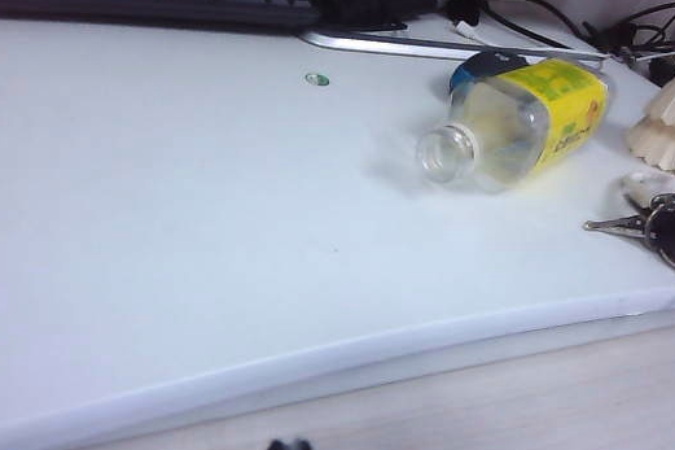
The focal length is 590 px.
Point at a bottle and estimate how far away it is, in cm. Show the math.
Location: (518, 119)
Opposite edges: (500, 75), (527, 174)
Size in the image = √((527 - 500)² + (174 - 75)²) = 103 px
True size ≈ 5.9 cm
Distance from the camera = focal length × true size / size in the image = 590 × 5.9 / 103 = 33.8 cm
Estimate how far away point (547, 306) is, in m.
0.279
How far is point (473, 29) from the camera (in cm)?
62.1
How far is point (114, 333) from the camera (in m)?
0.210
